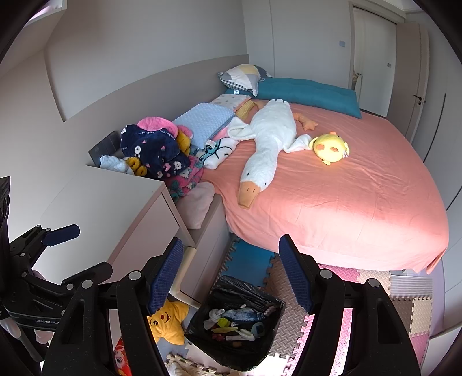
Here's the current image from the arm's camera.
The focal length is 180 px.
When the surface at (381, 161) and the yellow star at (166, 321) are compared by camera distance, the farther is the surface at (381, 161).
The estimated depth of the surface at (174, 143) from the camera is 63.5 centimeters.
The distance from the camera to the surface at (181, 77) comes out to 99.9 centimeters.
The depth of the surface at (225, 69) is 155.7 centimeters.
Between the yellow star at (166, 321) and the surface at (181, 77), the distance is 148.9 centimeters.
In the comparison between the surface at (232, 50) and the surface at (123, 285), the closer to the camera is the surface at (123, 285).
